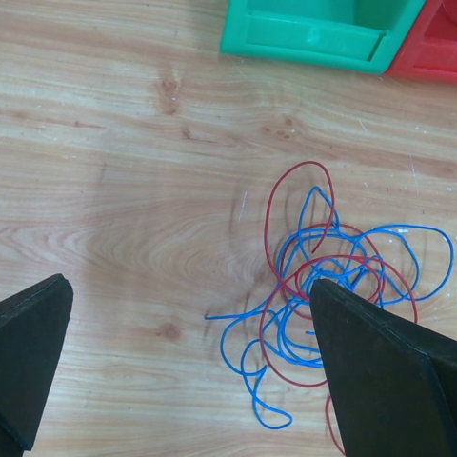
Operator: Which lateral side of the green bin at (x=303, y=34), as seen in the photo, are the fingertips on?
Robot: left
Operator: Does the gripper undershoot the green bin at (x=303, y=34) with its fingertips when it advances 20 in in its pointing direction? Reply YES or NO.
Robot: NO.
